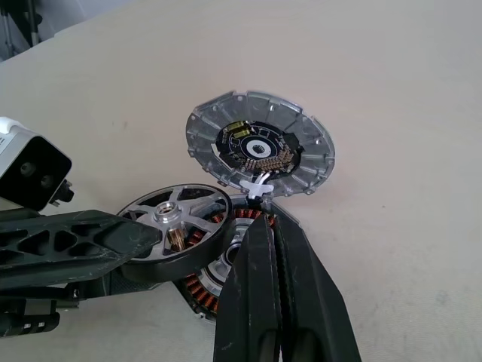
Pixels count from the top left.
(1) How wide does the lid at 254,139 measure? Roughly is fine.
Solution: 3 in
